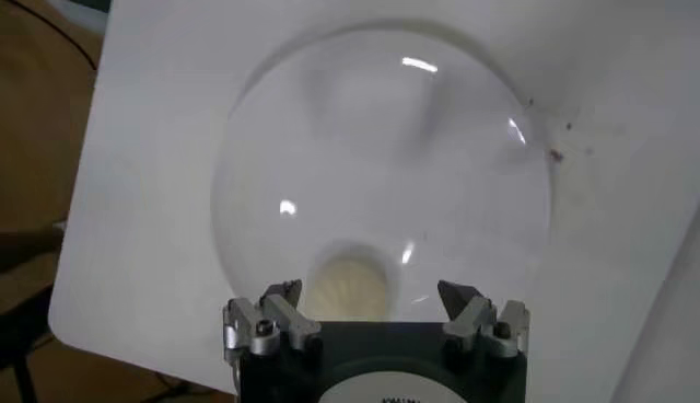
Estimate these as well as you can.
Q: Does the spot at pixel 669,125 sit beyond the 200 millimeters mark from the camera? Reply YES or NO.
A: YES.
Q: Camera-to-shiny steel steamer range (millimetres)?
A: I don't see the shiny steel steamer anywhere in the frame.
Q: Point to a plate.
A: 383,164
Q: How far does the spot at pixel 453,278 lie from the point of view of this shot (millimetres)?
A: 365 millimeters.
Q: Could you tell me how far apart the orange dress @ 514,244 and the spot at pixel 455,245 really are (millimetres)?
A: This image doesn't seem to have an orange dress in it.
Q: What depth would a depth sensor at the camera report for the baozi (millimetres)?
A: 367 millimeters.
